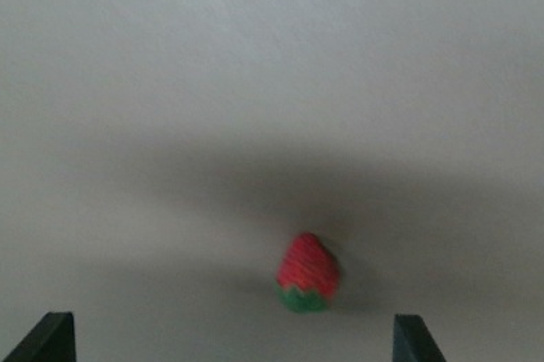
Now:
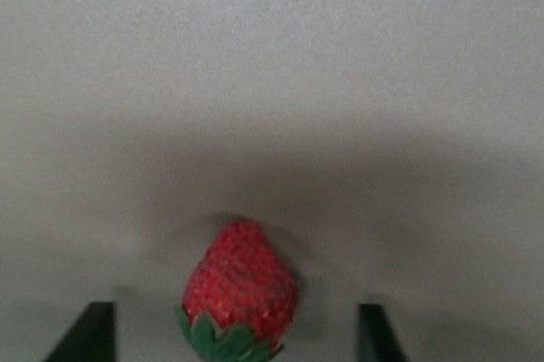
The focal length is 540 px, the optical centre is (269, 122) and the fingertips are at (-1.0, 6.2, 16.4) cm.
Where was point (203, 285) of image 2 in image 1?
[289, 269]
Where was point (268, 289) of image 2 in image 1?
[326, 270]
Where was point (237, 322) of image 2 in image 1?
[311, 289]
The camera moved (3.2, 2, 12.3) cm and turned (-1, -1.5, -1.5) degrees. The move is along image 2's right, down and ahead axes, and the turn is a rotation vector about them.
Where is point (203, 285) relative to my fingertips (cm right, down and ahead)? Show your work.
In image 1: (289, 269)
Lens distortion: small
Corrected for the turn = (289, 269) rotated by (1, 1.5, 1.5) degrees = (299, 260)
Parallax in x = 299 - 203 = 96 px
Pixels from centre = 299 - 269 = 30 px
Depth = (focal length * move right - pixels from centre * move ahead) / parallax = (540 * 3.2 - 30 * 12.3) / 96 = (1728 - 369) / 96 = 1359 / 96 = 14.2 cm
Right of the camera = (x - centre x) * depth / focal length = (203 - 269) * 14.2 / 540 = -1.7 cm
Down from the camera = (y - centre y) * depth / focal length = (285 - 122) * 14.2 / 540 = 4.3 cm
From the fingertips = (right, down, depth) - fingertips = (-1.7, 4.3, 14.2) - (-1.0, 6.2, 16.4) = (-0.7, -1.9, -2.2) cm
Would the fingertips close on that exact spot? no
